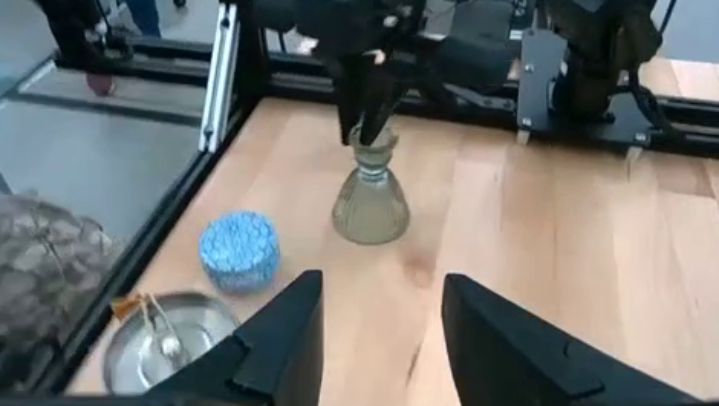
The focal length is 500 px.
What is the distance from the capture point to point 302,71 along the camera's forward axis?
58.5 cm

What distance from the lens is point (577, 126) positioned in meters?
0.502

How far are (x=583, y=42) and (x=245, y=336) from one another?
46.1cm

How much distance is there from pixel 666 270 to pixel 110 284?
1.466 feet

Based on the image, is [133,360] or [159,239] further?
[159,239]

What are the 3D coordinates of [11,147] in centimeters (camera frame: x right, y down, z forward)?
(-119.7, -19.0, 166.1)

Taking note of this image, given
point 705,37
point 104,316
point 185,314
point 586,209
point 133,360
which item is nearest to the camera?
point 133,360

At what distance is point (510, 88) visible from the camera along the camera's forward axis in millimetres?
551

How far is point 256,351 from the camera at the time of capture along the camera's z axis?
0.226 ft

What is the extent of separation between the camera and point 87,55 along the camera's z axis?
609mm

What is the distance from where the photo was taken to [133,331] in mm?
267

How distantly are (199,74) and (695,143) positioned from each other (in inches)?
21.07

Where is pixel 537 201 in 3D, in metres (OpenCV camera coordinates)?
(0.161, -0.001, 0.459)

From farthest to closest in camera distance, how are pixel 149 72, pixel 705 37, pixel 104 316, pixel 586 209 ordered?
pixel 705 37 → pixel 149 72 → pixel 586 209 → pixel 104 316

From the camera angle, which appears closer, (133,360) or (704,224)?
(133,360)

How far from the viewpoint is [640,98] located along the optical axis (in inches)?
19.41

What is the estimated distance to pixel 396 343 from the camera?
1.181 ft

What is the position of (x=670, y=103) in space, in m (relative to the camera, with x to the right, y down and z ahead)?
(0.325, -0.104, 0.532)

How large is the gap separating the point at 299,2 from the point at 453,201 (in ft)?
0.744

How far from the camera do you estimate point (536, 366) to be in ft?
0.219

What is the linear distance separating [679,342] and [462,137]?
0.875ft

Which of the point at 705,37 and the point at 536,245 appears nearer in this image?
the point at 536,245

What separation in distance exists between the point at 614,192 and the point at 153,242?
0.419m
